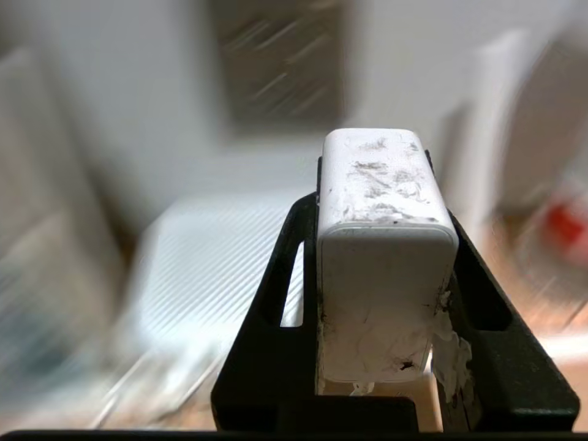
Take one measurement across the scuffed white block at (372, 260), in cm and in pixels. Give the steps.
Real size ≈ 3.3 cm
Edges: (317, 260), (454, 260)
Apparent size = 454 − 317 = 137 px
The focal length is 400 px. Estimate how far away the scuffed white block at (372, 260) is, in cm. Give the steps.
Depth = focal length × real size / apparent size = 400 × 3.3 / 137 = 9.6 cm
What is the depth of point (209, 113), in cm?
26.1
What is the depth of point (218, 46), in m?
0.229
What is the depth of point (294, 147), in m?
0.286
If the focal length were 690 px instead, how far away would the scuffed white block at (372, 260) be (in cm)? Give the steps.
Depth = focal length × real size / apparent size = 690 × 3.3 / 137 = 16.6 cm
